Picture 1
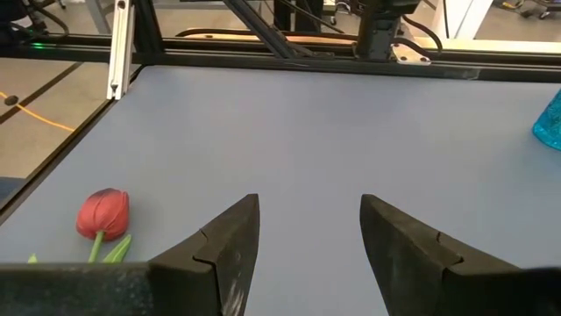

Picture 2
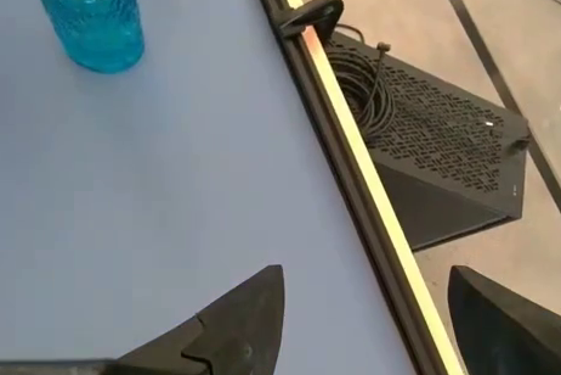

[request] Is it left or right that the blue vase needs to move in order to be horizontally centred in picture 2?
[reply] Right.
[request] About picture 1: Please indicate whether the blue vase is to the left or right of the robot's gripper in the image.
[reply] Right.
